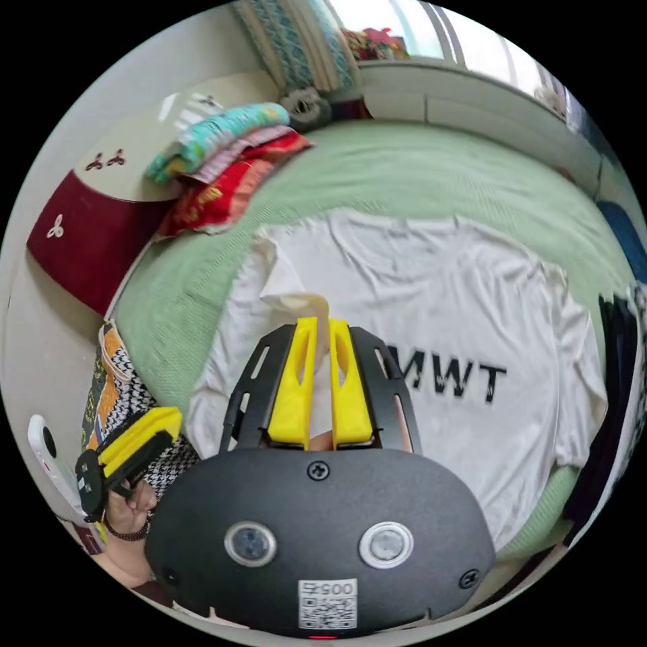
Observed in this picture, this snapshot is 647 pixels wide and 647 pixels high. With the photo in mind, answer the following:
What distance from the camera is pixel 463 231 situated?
0.747 ft

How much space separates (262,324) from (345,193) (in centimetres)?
31.6

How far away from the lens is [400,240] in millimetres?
246

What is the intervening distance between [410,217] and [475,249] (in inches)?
4.58

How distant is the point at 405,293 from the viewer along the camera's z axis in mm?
214

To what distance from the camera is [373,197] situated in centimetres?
30.8

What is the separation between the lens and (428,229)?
24.3 centimetres

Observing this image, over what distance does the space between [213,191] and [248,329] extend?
0.484 meters

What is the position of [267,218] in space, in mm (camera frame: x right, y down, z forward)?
(-132, -251, 378)

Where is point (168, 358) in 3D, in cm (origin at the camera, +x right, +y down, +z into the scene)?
(-30.8, 6.0, 29.2)

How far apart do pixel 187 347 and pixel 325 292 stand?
268 millimetres

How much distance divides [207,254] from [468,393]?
1.798 ft

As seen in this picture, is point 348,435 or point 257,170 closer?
point 348,435

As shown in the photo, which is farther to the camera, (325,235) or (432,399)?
(325,235)

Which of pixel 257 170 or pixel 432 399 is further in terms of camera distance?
pixel 257 170

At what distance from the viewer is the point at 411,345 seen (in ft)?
0.631

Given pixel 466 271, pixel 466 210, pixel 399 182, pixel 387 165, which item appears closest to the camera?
pixel 466 271

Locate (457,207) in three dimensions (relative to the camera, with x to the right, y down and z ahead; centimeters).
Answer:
(24.3, -22.1, 25.3)

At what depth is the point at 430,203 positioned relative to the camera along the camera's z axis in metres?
0.269

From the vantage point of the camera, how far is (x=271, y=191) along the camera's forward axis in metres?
0.446

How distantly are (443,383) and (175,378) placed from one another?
410mm

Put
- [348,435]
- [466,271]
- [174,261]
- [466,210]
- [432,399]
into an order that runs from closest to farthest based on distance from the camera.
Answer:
[348,435] → [432,399] → [466,271] → [466,210] → [174,261]

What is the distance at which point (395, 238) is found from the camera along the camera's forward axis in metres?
0.249
